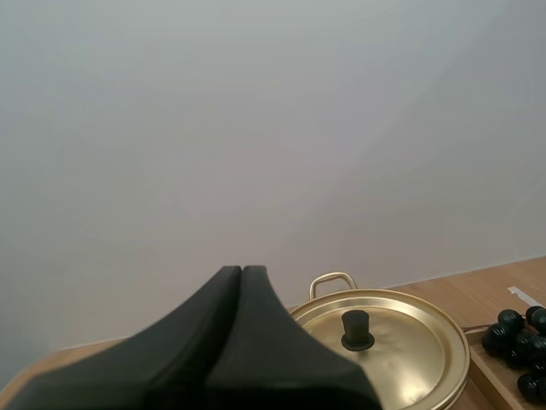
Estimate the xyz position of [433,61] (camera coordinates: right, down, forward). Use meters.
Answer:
(0.205, -0.183, 0.443)

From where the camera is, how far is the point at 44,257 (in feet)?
1.61

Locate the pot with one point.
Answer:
(394, 351)

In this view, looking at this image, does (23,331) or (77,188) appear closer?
(77,188)

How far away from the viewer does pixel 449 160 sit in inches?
18.80

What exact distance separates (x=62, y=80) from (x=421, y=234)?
20.03 inches

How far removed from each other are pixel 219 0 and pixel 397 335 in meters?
0.41

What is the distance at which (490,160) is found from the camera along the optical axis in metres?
0.48

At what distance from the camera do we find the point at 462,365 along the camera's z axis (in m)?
0.26

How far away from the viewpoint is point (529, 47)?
443mm

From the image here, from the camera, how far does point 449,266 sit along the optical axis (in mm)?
517

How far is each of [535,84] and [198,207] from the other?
1.566 ft

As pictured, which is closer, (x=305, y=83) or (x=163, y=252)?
(x=305, y=83)

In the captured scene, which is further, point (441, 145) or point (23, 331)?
point (23, 331)

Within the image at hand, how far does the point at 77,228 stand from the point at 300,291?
12.54 inches

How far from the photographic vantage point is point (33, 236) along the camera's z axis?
483 millimetres

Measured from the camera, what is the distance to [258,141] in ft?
1.51

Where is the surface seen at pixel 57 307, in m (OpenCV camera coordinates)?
(-0.306, 0.146, 0.513)
